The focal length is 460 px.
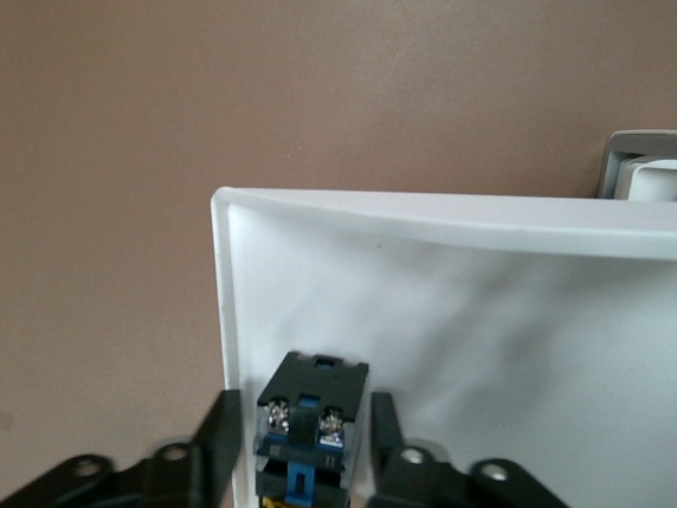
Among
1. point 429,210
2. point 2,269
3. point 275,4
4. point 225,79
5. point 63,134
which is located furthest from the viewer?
point 2,269

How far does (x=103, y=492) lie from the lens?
10.6cm

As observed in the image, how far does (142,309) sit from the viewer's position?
1.405 feet

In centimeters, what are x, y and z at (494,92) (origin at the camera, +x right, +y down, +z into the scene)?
(11.0, -11.4, 32.1)

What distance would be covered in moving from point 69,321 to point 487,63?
0.44 m

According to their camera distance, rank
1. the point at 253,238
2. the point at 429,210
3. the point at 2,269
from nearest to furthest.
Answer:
the point at 429,210 → the point at 253,238 → the point at 2,269

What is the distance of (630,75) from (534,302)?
0.800ft

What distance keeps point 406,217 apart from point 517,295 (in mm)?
53

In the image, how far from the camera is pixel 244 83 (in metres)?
0.35

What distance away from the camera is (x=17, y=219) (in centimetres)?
42.6

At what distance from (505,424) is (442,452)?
0.093 feet

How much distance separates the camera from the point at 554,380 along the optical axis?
0.525ft

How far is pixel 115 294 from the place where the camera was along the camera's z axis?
42.9 cm

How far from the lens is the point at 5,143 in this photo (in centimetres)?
40.6

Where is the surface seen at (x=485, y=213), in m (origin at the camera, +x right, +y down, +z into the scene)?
(0.040, -0.011, 0.124)

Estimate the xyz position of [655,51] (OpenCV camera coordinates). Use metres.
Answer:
(0.207, -0.133, 0.297)

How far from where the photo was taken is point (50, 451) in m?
0.51

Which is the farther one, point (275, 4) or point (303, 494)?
point (275, 4)

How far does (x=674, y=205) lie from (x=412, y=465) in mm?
108

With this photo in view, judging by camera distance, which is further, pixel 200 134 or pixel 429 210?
pixel 200 134

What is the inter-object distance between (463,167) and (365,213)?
0.776 ft

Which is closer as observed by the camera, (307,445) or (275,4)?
(307,445)

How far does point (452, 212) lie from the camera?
12.6cm
